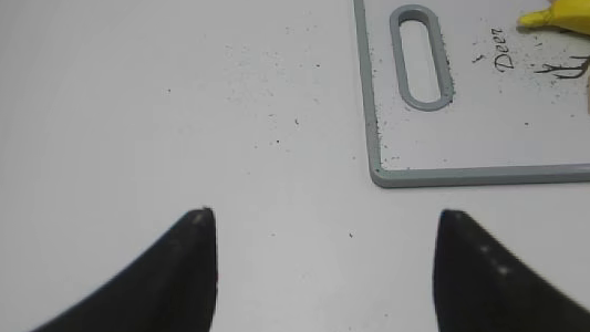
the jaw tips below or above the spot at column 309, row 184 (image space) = below
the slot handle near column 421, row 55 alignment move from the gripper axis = right 80mm / down 41mm
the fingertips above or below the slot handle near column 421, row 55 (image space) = below
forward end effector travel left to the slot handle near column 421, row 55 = 315mm
